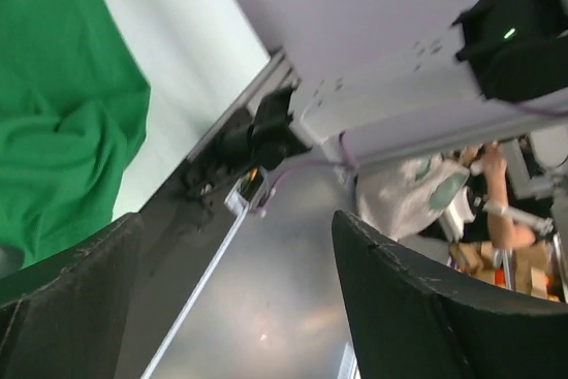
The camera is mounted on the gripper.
> lateral delta fingertips to the green cloth at column 29, row 91
Left: 20.3 cm.
> What's the approach-axis offset to the green cloth at column 29, row 91 from the fingertips?
Roughly 22.7 cm.
